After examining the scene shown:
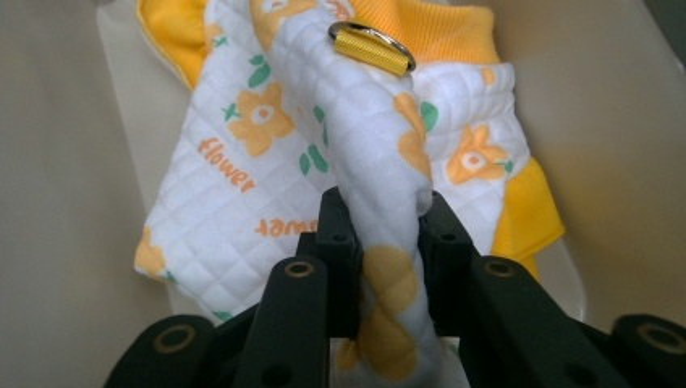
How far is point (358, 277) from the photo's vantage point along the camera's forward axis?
0.265 ft

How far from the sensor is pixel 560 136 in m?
0.135

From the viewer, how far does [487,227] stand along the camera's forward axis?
0.120m

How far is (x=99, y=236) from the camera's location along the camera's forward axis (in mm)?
127

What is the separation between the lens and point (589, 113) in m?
0.120

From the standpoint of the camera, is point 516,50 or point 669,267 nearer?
point 669,267

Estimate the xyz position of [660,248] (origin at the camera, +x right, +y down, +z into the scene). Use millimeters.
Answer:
(102, 17, 112)

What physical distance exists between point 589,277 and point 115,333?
0.596 ft

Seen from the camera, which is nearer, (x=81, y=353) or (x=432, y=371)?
(x=432, y=371)

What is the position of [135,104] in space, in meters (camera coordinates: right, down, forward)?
(-0.102, -0.044, 0.171)

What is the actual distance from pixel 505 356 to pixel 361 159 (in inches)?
1.81

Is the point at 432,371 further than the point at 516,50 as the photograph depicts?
No

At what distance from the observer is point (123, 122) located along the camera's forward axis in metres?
0.170

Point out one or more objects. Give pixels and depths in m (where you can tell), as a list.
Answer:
- quilted cloth [364,138]: 0.078 m
- yellow metal ring [371,47]

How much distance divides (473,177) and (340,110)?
68 millimetres

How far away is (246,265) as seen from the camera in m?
0.123

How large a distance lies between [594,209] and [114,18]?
0.778 ft

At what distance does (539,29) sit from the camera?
129 millimetres
